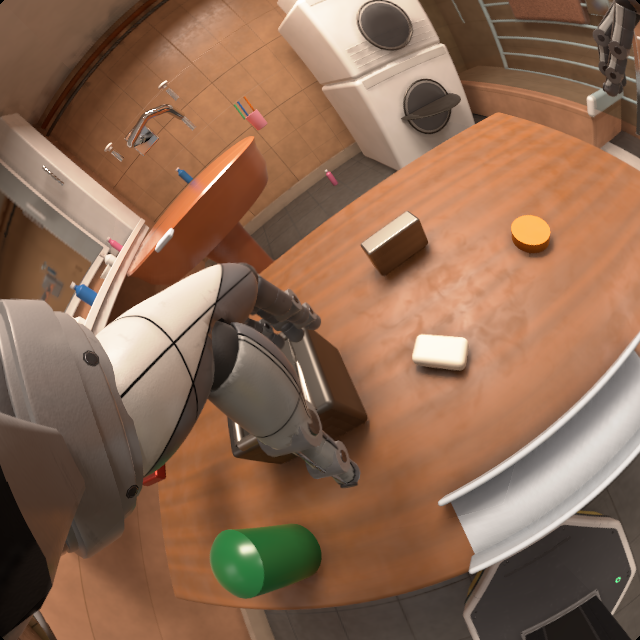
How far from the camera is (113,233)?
147.8 cm

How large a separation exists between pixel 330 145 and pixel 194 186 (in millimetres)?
1779

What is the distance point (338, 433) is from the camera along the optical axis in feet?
1.080

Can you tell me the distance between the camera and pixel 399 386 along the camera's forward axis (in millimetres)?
335

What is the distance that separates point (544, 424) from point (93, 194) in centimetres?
230.2

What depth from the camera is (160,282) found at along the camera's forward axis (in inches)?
47.91

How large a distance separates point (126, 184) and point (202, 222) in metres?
1.953

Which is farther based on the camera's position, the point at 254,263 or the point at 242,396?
the point at 254,263

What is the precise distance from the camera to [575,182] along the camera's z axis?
0.939ft

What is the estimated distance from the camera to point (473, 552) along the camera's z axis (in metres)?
0.180

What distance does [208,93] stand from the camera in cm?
168.2

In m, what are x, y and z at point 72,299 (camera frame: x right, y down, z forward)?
(-1.384, -0.115, 1.066)

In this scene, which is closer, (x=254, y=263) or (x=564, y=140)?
(x=564, y=140)

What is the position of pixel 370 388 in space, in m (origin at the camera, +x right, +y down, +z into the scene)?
(0.069, 0.093, 0.357)

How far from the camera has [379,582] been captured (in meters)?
0.209

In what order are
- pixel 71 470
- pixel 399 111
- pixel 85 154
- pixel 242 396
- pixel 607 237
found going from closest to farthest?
pixel 71 470 < pixel 242 396 < pixel 607 237 < pixel 399 111 < pixel 85 154

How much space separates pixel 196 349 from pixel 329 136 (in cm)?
293.1

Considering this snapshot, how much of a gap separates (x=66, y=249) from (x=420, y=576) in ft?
6.807

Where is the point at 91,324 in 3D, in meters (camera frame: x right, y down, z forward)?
(-0.923, 0.018, 0.822)

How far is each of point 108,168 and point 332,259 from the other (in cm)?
278.0

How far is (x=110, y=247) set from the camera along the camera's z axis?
1.533m

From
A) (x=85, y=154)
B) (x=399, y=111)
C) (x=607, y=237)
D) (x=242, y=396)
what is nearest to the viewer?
(x=242, y=396)
